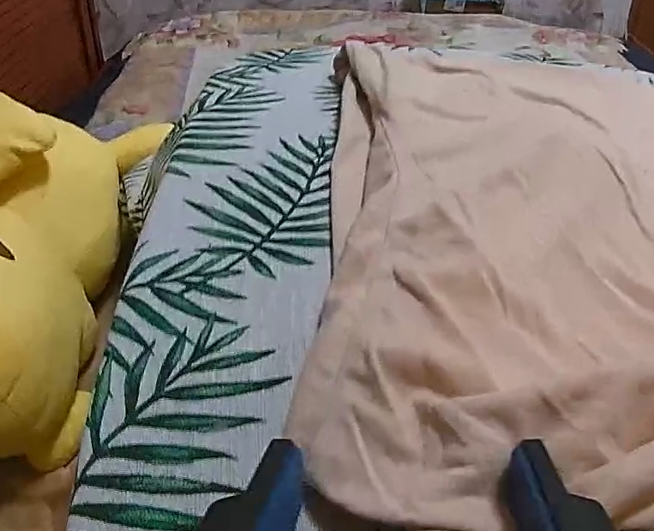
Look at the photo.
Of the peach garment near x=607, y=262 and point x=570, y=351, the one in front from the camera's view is point x=570, y=351.
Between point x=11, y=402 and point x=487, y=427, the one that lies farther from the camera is point x=11, y=402.
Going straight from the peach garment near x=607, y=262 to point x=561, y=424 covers 0.084 m.
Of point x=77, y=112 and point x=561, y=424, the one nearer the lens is point x=561, y=424.
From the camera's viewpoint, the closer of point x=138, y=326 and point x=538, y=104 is point x=138, y=326.
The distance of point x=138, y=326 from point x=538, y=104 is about 0.238 m.
